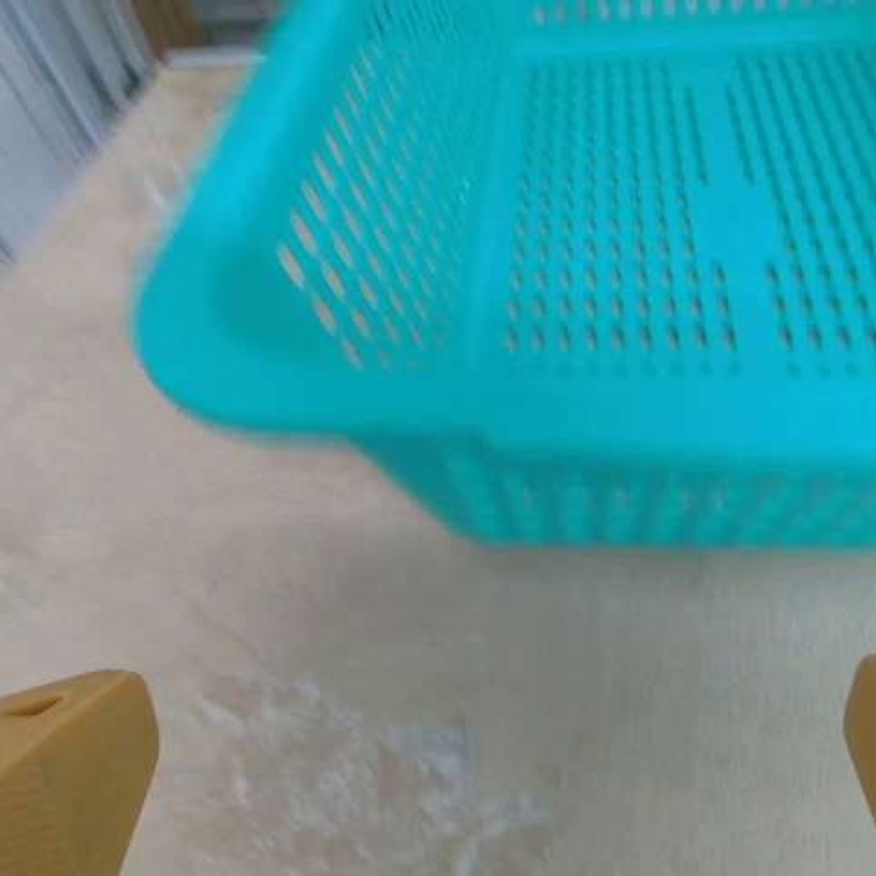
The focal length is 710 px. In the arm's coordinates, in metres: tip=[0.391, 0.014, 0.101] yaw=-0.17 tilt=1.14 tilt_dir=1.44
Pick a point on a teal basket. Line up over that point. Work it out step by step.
Teal basket: at (630, 272)
Going straight down, the gripper lands at: (524, 820)
Offset right in the image ≈ 0.044 m
Offset up in the image ≈ 0.172 m
Image right, in the arm's axes = (cos(yaw), sin(yaw)) = (cos(-0.17), sin(-0.17)) = (0.986, -0.169)
Image up, in the arm's axes = (-sin(yaw), cos(yaw)) = (0.169, 0.986)
Move = offset right · image right + offset up · image up = 0.044 · (0.986, -0.169) + 0.172 · (0.169, 0.986) = (0.072, 0.162) m
Target = tip + move = (0.391, 0.014) + (0.072, 0.162) = (0.463, 0.176) m
Length of the move = √(0.072² + 0.162²) = 0.177 m
Lined up before moving (within 0.02 m)? 0.177 ≥ 0.02, so no
